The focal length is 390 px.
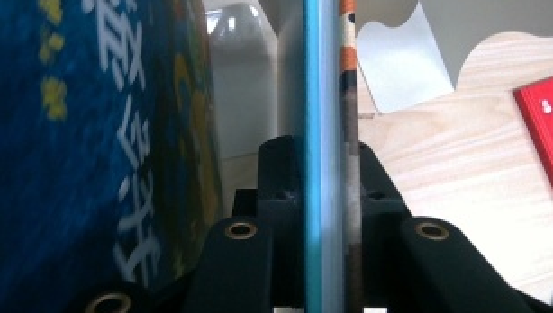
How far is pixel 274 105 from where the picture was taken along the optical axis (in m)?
0.350

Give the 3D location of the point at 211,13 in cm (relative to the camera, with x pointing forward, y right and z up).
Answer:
(35.1, -5.9, 13.1)

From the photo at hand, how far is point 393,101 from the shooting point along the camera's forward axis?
36.9 cm

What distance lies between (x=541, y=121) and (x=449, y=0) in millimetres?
152

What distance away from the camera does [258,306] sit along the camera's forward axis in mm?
55

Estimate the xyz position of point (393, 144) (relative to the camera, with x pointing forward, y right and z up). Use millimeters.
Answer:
(364, 109, 11)

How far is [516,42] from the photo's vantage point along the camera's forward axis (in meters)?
0.400

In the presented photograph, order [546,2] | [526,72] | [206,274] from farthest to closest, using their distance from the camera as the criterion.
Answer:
[526,72] > [546,2] > [206,274]

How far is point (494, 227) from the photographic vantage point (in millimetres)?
369

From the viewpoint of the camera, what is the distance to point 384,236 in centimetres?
7.9

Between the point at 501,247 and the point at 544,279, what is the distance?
0.052 meters

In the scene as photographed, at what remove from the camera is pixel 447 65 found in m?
0.378

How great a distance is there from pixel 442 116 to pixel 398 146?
0.056 meters

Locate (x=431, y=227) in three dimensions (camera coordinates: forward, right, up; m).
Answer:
(0.074, 0.029, -0.013)

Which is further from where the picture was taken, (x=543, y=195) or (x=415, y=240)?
(x=543, y=195)

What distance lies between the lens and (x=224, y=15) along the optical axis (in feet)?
1.160

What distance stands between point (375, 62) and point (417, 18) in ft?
0.219

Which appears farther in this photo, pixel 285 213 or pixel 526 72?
pixel 526 72

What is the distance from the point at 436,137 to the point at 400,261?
0.329 metres

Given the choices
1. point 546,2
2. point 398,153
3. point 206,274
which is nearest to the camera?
point 206,274

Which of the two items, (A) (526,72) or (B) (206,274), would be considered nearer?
(B) (206,274)

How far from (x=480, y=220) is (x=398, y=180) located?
87mm

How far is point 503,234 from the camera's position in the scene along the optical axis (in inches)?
14.53
